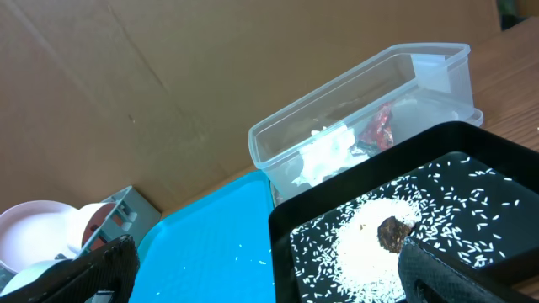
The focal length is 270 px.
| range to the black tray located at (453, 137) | 34.2 centimeters |
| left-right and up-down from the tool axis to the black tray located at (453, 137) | right by 23.3 centimeters; down by 5.6 centimeters |
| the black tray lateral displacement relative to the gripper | right by 23.3 centimeters |
